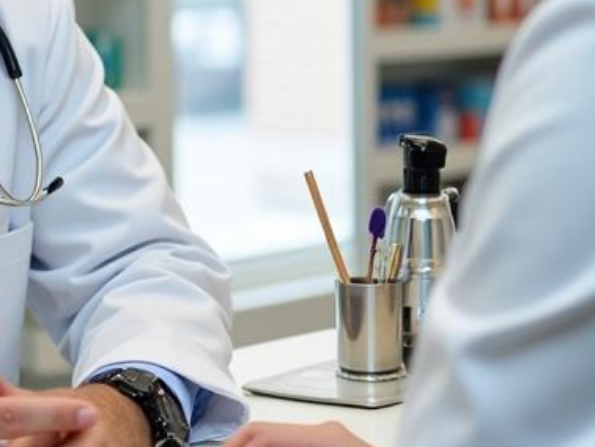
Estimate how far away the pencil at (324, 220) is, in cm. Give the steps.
Opposite edges: (307, 170), (345, 283)
True size across the line of sight ≈ 11.2 cm
Apparent size = √((345 - 307)² + (283 - 170)²) = 119 px
Focal length ≈ 1920 px
Distance = focal length · true size / apparent size = 1920 · 11.2 / 119 = 180.7 cm
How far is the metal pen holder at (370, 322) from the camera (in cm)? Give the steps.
Opposite edges: (368, 278), (368, 378)
True size across the line of sight ≈ 9.4 cm
Apparent size = 378 - 278 = 100 px
Distance = focal length · true size / apparent size = 1920 · 9.4 / 100 = 180.5 cm
